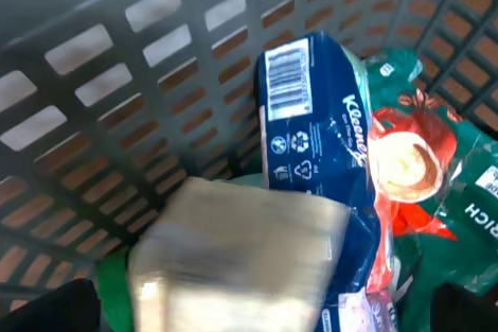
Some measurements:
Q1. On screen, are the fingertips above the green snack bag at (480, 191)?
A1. No.

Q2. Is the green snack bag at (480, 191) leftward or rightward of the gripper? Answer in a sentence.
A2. I'd say right.

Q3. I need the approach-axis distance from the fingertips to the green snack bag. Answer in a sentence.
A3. That'd be 4.6 inches.

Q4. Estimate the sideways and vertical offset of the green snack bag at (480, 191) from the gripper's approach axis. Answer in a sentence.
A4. You'd move 5.3 inches to the right and 1.1 inches down.

